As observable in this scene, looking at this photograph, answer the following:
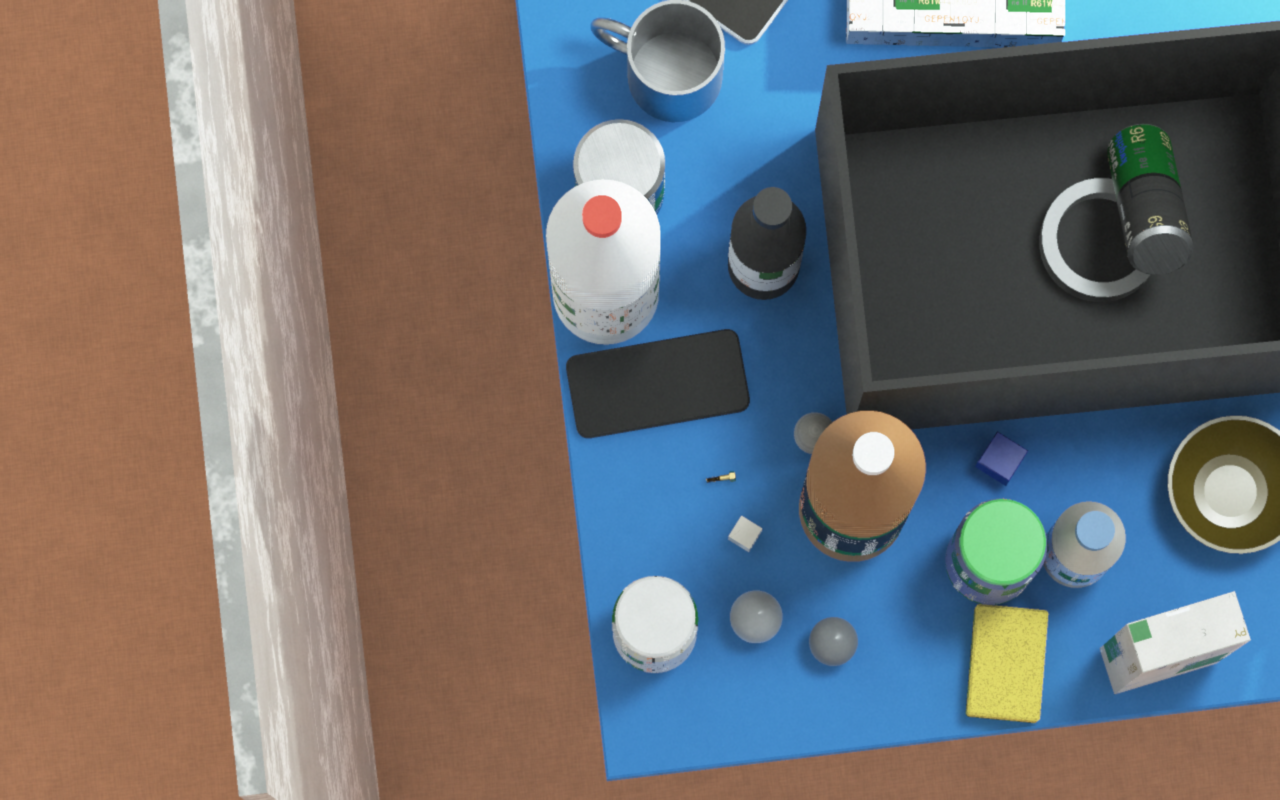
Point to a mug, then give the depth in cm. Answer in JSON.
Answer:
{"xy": [670, 58], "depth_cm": 333.4}

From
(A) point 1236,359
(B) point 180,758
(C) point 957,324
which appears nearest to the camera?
(A) point 1236,359

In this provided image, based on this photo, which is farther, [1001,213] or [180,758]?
[180,758]

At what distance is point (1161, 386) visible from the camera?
10.477 ft

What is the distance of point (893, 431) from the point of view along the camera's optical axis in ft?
9.922

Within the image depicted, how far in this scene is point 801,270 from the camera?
3308mm

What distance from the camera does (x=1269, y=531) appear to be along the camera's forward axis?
128.04 inches

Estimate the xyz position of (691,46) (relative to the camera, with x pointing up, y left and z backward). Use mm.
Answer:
(296, -43, -3335)

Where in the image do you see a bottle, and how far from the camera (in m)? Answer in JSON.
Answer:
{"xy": [1084, 544], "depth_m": 3.124}

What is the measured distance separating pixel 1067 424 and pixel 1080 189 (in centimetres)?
19.4

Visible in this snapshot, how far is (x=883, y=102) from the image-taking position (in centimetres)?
322.2

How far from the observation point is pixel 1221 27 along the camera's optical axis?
3115mm

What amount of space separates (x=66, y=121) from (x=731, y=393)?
1.252 meters

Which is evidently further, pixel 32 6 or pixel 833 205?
pixel 32 6

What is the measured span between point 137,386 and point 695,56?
43.62 inches

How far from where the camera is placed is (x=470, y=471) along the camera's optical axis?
166.23 inches

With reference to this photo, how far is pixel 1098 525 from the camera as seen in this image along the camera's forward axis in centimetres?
312.6

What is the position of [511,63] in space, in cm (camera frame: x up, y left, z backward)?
(36.2, 13.8, -429.4)

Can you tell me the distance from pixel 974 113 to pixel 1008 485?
1.013ft
